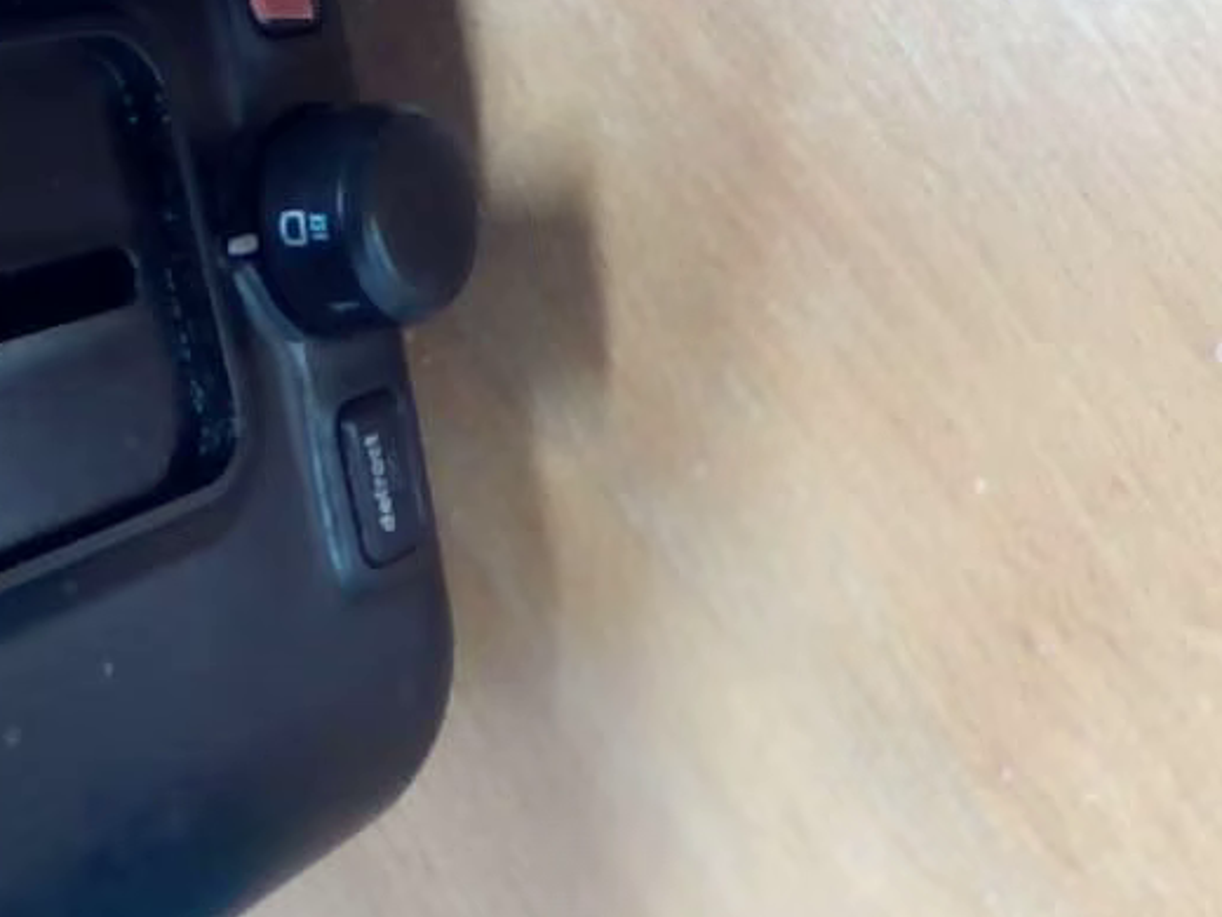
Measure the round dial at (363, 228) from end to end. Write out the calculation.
Real size ≈ 3.5 cm
Edge pixels: (363, 106), (363, 328)
Size in the image = 328 − 106 = 222 px
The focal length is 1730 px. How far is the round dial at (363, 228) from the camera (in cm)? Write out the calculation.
Depth = focal length × real size / size in the image = 1730 × 3.5 / 222 = 27.3 cm
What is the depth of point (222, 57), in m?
0.285
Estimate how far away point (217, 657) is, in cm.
28.2
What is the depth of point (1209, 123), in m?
0.265
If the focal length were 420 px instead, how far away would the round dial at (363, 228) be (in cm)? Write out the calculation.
Depth = focal length × real size / size in the image = 420 × 3.5 / 222 = 6.6 cm
